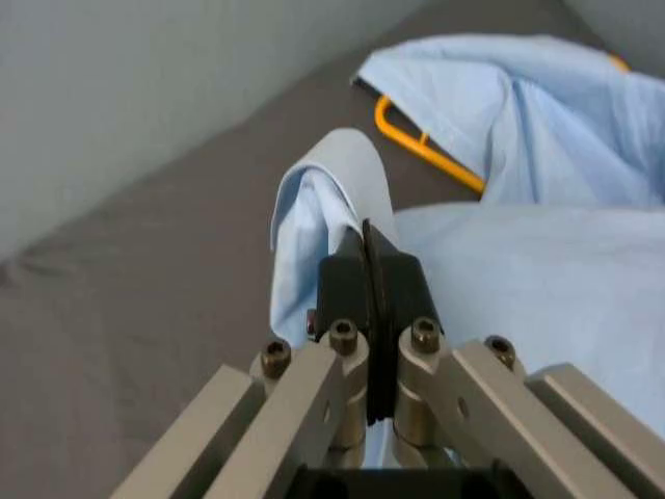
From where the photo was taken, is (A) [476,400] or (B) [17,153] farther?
(B) [17,153]

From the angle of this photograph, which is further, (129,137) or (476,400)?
(129,137)

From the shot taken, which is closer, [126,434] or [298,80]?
[126,434]

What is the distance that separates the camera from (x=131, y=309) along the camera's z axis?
1.394 feet

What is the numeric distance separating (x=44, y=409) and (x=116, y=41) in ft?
1.114

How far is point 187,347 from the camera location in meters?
0.391

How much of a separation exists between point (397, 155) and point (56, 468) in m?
0.465

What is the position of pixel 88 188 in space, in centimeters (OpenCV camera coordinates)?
(-35.9, -7.0, 49.9)

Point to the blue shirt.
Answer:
(540, 282)

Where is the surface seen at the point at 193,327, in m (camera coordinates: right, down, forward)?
(-0.161, 0.069, 0.399)

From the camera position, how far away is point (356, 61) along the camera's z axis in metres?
0.490

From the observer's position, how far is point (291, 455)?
0.200 feet

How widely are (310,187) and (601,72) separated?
13.73 inches

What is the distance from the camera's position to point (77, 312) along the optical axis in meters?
0.438

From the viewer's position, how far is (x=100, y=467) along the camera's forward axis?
0.358m

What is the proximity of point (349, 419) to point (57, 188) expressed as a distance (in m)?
0.565

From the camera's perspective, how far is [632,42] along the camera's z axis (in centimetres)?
39.4

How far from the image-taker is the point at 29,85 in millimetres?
392
